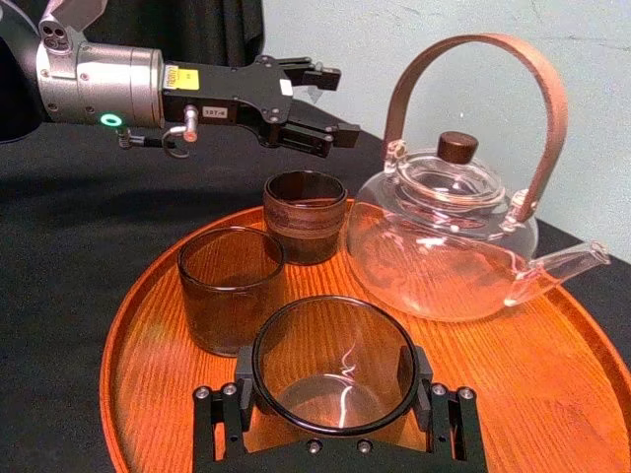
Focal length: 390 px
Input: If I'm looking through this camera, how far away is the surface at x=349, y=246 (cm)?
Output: It's roughly 30.8 cm from the lens.
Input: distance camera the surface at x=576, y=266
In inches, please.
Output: 9.4 in from the camera.
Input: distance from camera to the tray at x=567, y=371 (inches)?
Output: It's 10.1 in away.
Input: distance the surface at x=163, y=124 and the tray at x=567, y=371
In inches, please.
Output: ~13.4 in
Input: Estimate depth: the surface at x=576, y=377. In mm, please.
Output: 251 mm.
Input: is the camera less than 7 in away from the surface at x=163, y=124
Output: no
